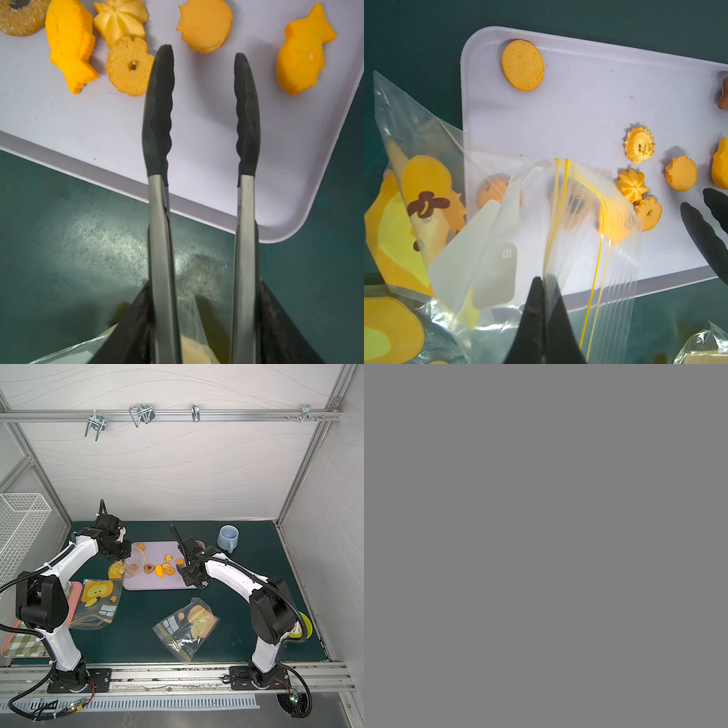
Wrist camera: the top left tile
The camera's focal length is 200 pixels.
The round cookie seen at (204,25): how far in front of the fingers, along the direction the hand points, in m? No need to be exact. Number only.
0.13
